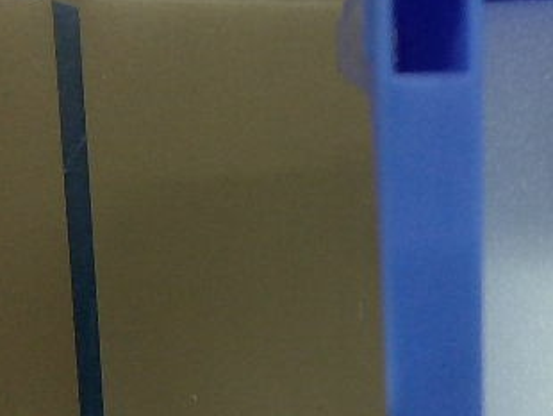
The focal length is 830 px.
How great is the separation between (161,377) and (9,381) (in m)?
0.066

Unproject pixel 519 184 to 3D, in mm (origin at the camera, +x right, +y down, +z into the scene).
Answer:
(81, -8, 269)

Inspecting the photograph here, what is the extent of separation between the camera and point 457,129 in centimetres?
9.1

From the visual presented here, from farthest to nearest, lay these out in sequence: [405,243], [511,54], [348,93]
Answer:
[348,93] > [511,54] > [405,243]

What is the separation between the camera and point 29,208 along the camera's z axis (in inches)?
14.07

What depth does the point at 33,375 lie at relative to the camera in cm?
36.8

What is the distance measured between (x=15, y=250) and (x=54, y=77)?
0.074m

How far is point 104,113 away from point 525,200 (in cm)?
17.3

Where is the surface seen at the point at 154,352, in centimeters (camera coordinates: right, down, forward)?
(-5.2, 6.2, 35.9)

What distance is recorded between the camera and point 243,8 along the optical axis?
1.092 feet

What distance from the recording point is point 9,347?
1.207 ft

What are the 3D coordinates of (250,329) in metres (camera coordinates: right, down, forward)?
(-0.011, 0.051, 0.351)

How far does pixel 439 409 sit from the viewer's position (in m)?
0.097

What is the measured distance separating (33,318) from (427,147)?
30.3 cm

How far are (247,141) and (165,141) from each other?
0.033 meters

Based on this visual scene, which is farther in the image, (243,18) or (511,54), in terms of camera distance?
(243,18)

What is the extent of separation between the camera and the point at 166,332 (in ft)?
1.170

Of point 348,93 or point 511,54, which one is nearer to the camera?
point 511,54

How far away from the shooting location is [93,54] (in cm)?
34.4

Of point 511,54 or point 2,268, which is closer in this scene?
point 511,54

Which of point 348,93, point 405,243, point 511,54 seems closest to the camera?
point 405,243

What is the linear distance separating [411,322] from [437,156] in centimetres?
2.0

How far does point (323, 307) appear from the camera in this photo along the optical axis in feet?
1.132
